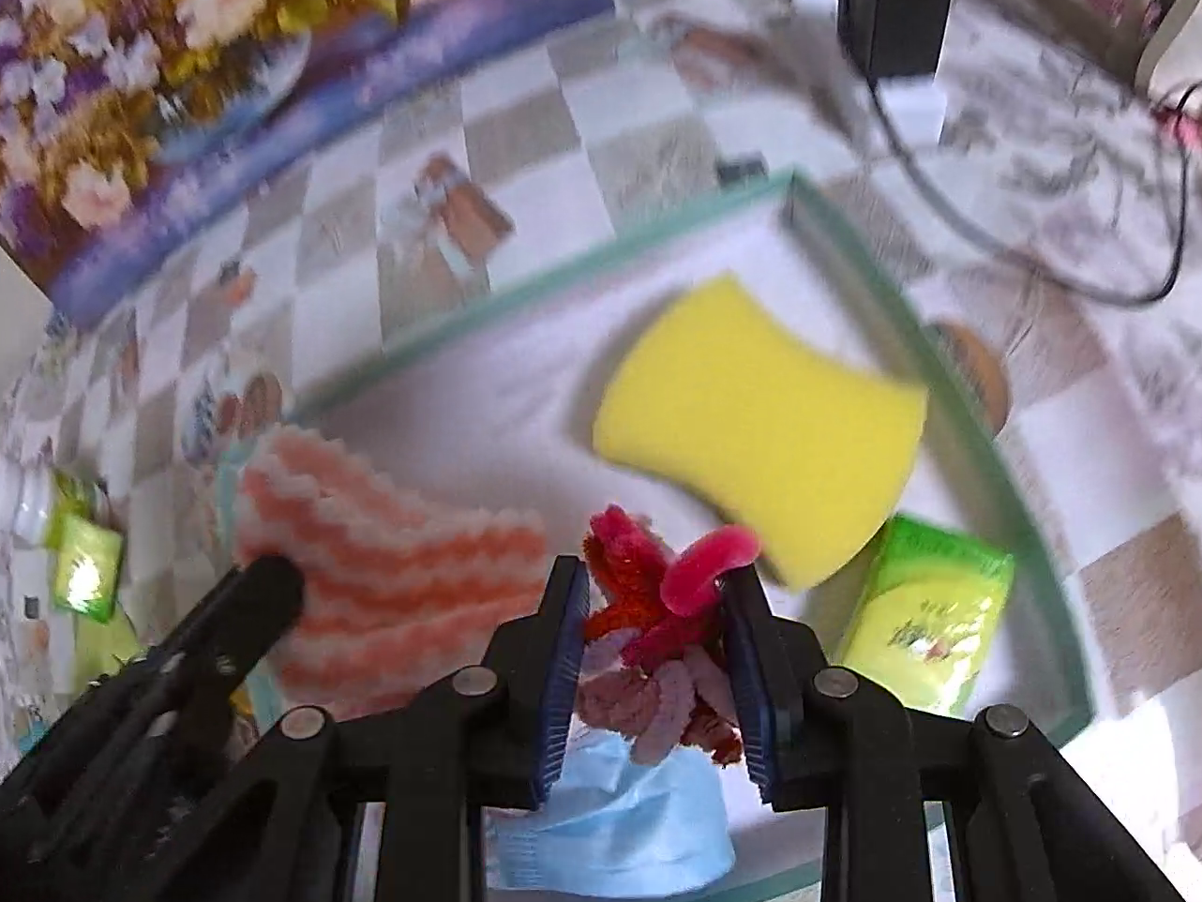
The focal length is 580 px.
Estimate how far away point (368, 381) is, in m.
0.228
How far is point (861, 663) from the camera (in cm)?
15.2
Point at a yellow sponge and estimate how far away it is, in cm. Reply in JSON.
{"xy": [758, 418], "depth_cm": 17.5}
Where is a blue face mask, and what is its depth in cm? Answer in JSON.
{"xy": [626, 821], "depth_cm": 14.1}
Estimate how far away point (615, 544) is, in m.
0.112
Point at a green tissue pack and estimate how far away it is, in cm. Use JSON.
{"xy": [926, 615], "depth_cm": 15.2}
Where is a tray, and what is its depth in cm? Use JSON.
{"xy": [964, 409], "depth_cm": 16.9}
